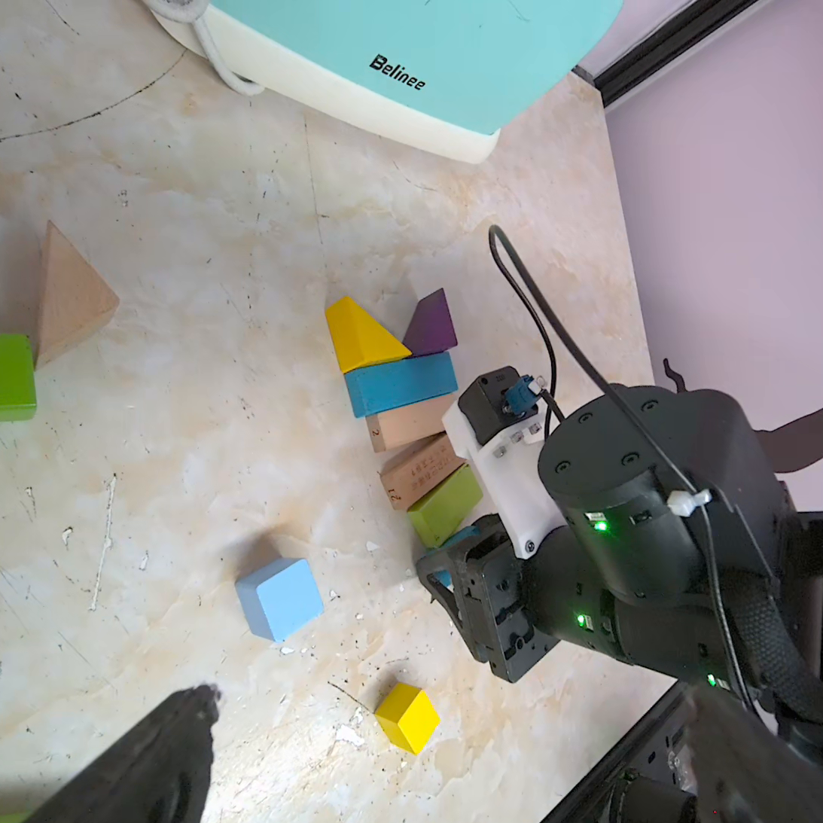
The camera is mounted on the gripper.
**From the camera's viewpoint, should the yellow cube at x=407, y=717 be moved right or left to close the sideways gap to the light blue block at x=281, y=604?
(a) left
(b) right**
(a)

**Is a small leftward camera yaw a good way to centre the light blue block at x=281, y=604?
(a) yes
(b) no**
(a)

